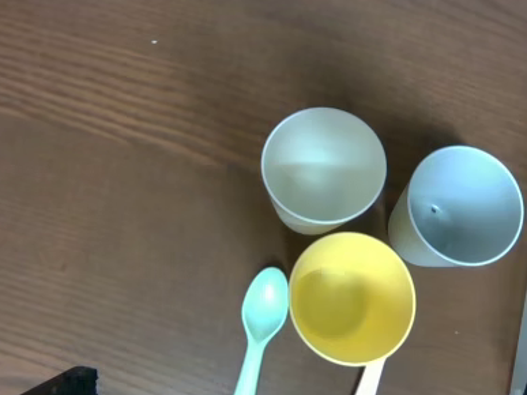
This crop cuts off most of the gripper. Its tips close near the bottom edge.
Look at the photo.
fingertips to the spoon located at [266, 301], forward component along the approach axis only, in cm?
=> Approx. 20.2 cm.
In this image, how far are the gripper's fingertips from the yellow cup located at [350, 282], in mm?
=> Around 243 mm, I'd say.
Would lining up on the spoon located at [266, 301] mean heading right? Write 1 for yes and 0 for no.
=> 0
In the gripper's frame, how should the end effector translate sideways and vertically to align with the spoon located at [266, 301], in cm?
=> The in-plane displacement from the gripper axis to the spoon located at [266, 301] amounts to 2.7 cm to the left and 11.5 cm down.
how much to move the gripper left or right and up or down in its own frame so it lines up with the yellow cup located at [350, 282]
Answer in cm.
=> Move the gripper 3.6 cm to the right and 10.7 cm down.
